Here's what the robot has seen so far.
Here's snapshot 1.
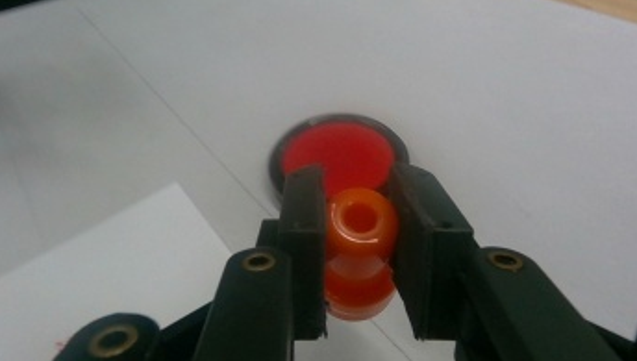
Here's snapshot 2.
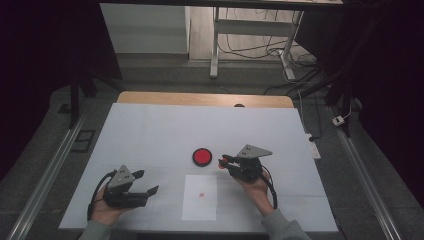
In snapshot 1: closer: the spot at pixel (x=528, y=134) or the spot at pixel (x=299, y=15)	The spot at pixel (x=528, y=134).
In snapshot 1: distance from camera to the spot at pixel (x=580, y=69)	25.5 centimetres.
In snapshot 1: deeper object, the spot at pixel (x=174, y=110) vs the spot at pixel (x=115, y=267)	The spot at pixel (x=174, y=110).
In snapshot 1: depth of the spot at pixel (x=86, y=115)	26.4 centimetres.
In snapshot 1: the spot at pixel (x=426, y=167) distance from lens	20.7 centimetres.
